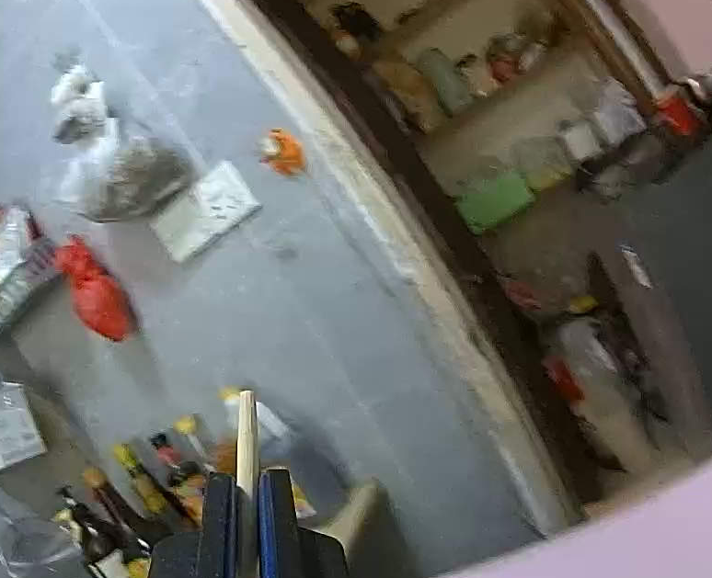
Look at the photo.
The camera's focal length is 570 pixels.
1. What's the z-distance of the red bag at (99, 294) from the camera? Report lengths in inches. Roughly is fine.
34 in
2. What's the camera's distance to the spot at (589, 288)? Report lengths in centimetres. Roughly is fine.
184 cm
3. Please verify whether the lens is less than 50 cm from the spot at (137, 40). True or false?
False
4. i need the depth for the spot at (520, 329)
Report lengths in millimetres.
1640 mm
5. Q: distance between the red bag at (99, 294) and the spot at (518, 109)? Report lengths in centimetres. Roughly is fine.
166 cm
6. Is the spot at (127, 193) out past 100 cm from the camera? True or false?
False
